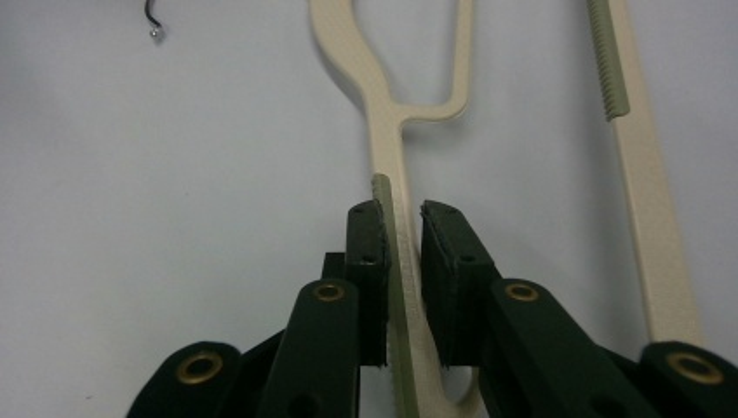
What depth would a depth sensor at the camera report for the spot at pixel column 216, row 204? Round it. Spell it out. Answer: five inches
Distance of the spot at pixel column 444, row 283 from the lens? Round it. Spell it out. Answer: three inches
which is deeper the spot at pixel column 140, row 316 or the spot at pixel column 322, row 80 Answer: the spot at pixel column 322, row 80
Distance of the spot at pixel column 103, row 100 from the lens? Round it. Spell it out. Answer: six inches
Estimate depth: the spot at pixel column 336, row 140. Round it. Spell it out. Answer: five inches
